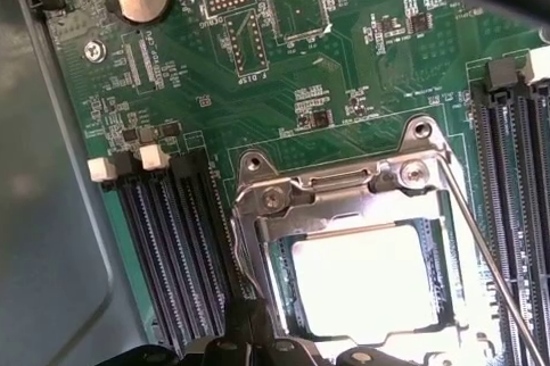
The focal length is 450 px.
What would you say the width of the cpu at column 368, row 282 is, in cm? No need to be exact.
approximately 4 centimetres
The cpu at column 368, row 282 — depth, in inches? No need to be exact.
approximately 6 inches
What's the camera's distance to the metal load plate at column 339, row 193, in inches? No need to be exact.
approximately 6 inches
